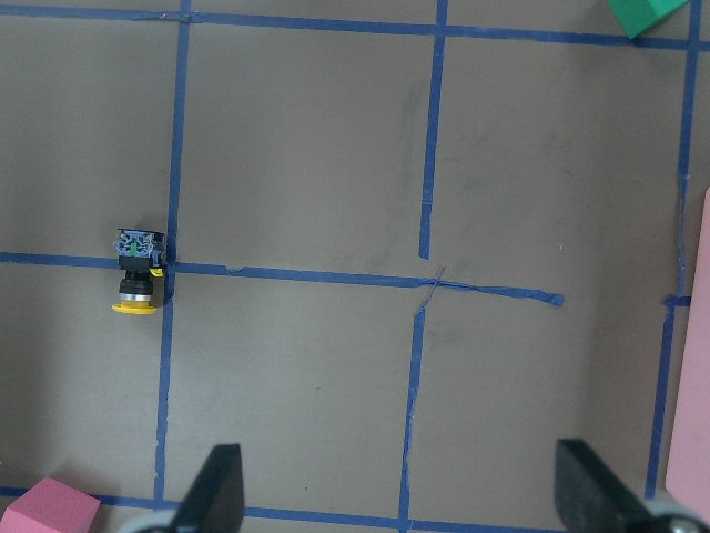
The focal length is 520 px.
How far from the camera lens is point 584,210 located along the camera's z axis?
0.487 m

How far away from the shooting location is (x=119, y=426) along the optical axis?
1.660 feet

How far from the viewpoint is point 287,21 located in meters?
0.490

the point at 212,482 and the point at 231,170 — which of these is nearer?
the point at 212,482

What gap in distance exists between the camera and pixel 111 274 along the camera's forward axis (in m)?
0.503

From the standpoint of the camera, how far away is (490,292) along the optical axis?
49.2cm

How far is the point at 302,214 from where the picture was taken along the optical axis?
49.6 cm

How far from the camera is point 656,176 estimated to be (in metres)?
0.484

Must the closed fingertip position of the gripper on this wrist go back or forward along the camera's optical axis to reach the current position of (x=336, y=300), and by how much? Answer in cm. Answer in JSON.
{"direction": "forward", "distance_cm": 33.6}

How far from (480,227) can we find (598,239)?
4.38 inches

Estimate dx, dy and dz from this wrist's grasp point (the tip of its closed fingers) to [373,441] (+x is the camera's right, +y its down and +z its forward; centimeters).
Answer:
(0.4, 10.9, 33.8)

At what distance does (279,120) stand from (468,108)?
0.181m

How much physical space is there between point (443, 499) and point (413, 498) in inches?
1.14

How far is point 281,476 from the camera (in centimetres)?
50.2

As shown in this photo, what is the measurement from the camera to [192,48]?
0.495m

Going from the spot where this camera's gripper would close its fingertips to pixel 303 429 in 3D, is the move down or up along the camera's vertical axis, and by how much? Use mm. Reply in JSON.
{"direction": "down", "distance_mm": 98}

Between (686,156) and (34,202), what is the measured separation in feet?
2.058

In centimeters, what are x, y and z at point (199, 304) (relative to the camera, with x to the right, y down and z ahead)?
(-15.3, 3.5, 50.1)

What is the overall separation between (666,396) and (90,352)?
0.558 metres

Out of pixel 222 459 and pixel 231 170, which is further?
pixel 231 170

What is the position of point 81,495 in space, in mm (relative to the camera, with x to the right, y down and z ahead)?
(-271, 224, 506)

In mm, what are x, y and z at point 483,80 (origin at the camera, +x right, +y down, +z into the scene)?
(119, -177, 486)

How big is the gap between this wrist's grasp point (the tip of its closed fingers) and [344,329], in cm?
33.7

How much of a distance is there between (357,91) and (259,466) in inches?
14.74

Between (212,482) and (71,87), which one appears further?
(71,87)
